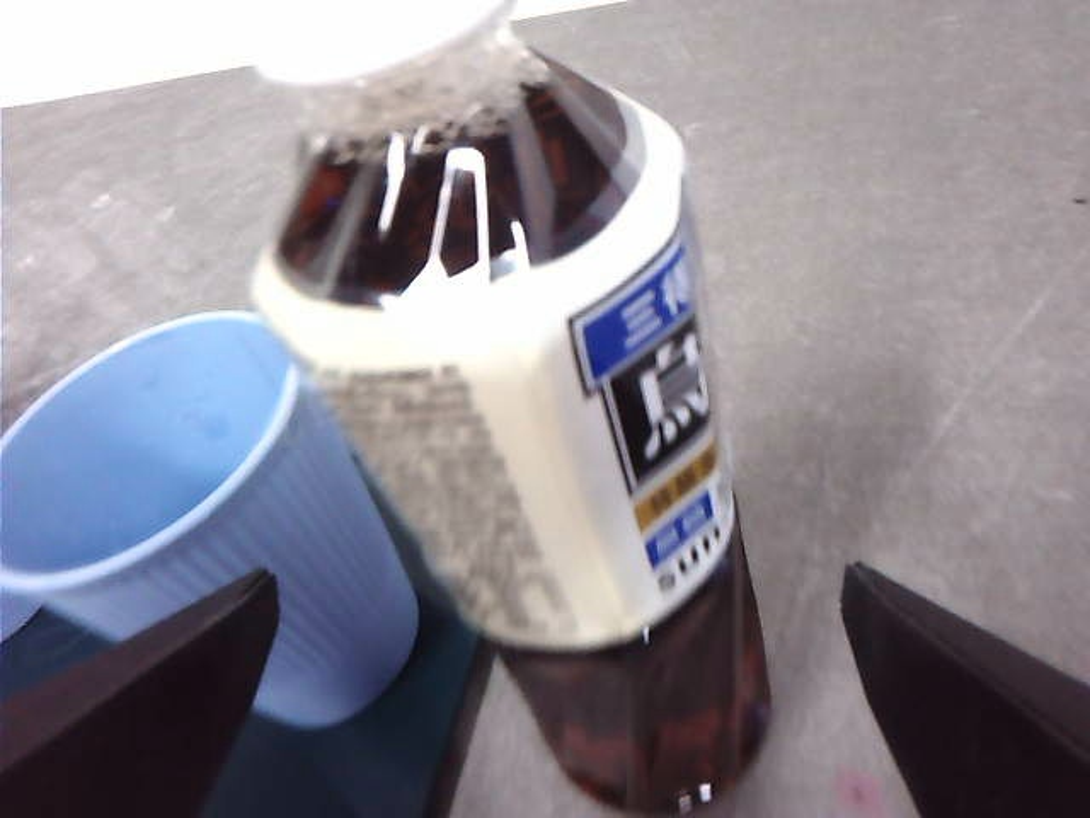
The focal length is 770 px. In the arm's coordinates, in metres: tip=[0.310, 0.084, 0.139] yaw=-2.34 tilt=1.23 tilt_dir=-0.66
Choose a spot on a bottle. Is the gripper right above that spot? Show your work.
Bottle: pixel (528, 428)
Going straight down, the gripper lands at: (564, 591)
Gap right in the picture ≈ 0.006 m (measured parallel to the ground, though from here the point appears left of the landing spot)
Gap up in the picture ≈ -0.004 m
Picture right, in the arm's axes = (cos(yaw), sin(yaw)) = (cos(-2.34), sin(-2.34)) = (-0.696, -0.718)
Picture up, in the arm's axes = (-sin(yaw), cos(yaw)) = (0.718, -0.696)
Move = gap right × picture right + gap up × picture up = 0.006 × (-0.696, -0.718) + (-0.004) × (0.718, -0.696) = (-0.007, -0.002) m
New position = tip + move = (0.310, 0.084) + (-0.007, -0.002) = (0.303, 0.082) m
Length of the move = √((-0.007)² + (-0.002)²) = 0.007 m
Lined up (within 0.02 m)? 0.007 < 0.02, so yes
